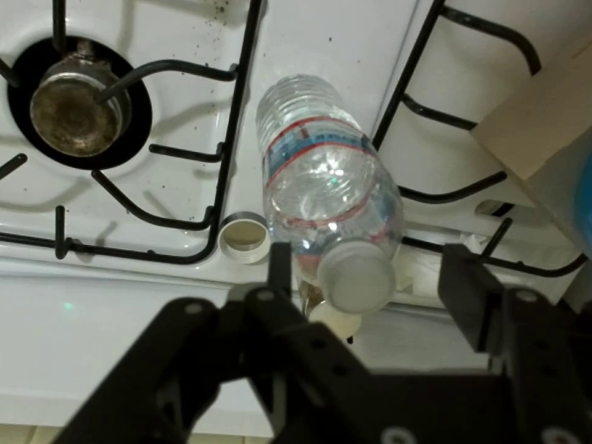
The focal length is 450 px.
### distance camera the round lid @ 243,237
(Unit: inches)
Approx. 15.1 in

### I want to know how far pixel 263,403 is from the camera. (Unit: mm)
Approx. 115 mm

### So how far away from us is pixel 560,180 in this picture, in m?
Approx. 0.245 m

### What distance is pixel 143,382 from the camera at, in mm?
Approx. 89 mm

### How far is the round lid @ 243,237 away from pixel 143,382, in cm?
Approx. 29.5 cm

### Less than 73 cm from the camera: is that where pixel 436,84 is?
Yes

